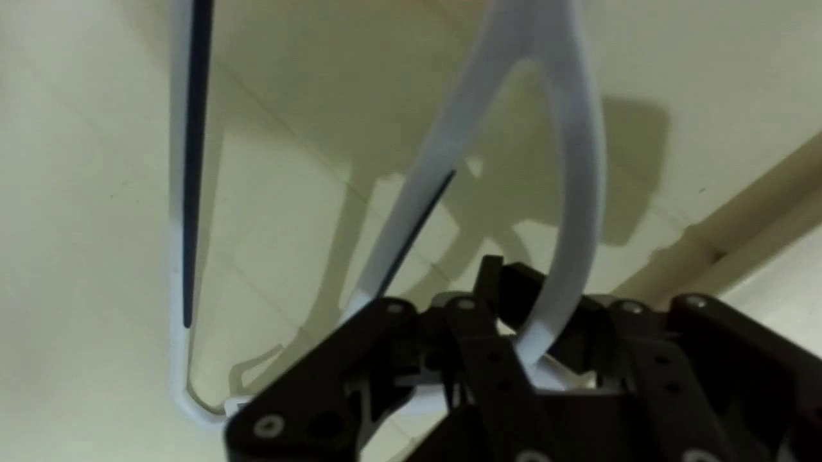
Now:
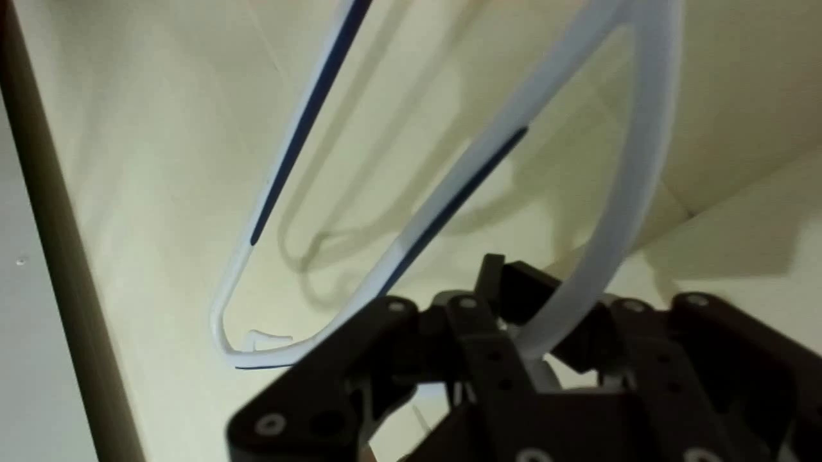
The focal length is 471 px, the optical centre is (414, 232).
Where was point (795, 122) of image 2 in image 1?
hidden
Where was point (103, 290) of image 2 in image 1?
out of view
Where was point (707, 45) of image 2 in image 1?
hidden
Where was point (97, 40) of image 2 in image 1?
out of view
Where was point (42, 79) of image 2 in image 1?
out of view
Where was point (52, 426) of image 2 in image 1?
out of view
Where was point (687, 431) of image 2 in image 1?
on the gripper
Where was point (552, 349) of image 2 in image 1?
on the gripper
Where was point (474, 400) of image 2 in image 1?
on the gripper
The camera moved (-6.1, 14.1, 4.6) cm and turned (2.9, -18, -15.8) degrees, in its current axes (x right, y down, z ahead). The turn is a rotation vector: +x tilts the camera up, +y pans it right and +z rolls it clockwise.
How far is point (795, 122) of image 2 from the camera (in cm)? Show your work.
In image 1: hidden, so can't triangulate
Depth by eye ≈ 16.2 cm
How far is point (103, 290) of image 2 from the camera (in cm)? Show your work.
In image 1: out of view, so can't triangulate
Depth by eye ≈ 75.2 cm
